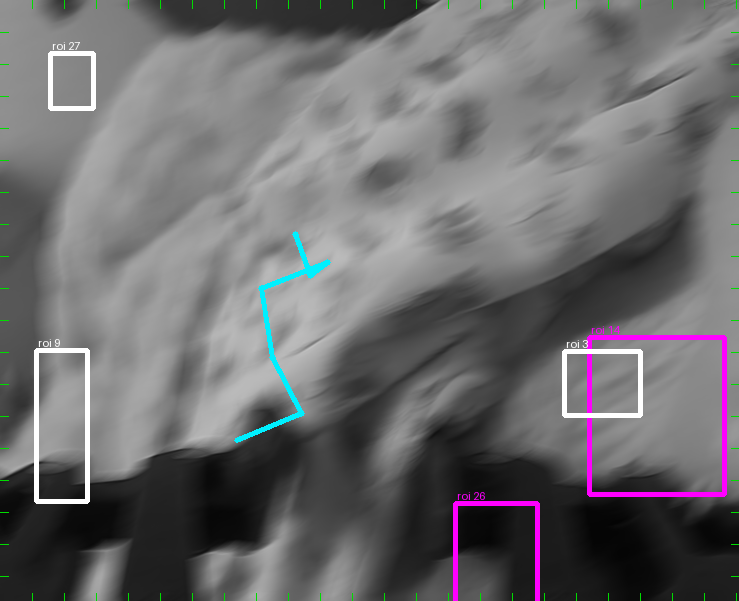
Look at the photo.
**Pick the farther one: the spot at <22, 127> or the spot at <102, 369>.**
the spot at <22, 127>

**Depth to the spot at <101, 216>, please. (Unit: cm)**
65.7 cm

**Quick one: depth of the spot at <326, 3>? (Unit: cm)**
210.9 cm

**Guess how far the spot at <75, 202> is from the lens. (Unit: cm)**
68.9 cm

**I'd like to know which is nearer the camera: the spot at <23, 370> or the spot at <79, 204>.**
the spot at <79, 204>

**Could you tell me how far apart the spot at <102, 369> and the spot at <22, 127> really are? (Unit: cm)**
139.8 cm

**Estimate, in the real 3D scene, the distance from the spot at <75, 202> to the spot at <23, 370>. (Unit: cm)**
94.0 cm

